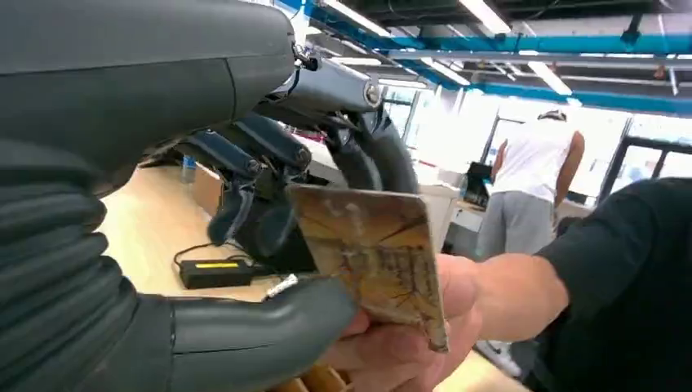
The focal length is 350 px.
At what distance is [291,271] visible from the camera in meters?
0.661

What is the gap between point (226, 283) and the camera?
566mm
